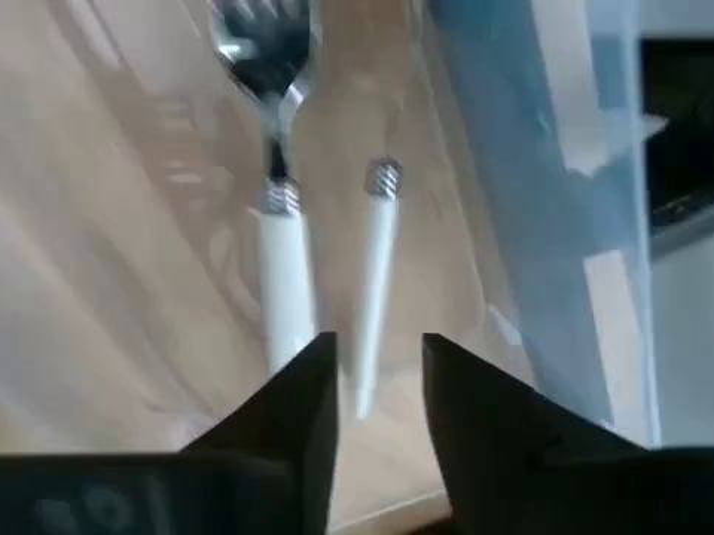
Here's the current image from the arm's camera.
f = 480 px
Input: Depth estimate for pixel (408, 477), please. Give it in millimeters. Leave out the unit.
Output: 200
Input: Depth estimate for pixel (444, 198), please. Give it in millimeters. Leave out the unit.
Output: 156
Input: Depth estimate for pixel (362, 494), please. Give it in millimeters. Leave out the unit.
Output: 201
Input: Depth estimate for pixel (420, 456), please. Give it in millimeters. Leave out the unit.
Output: 196
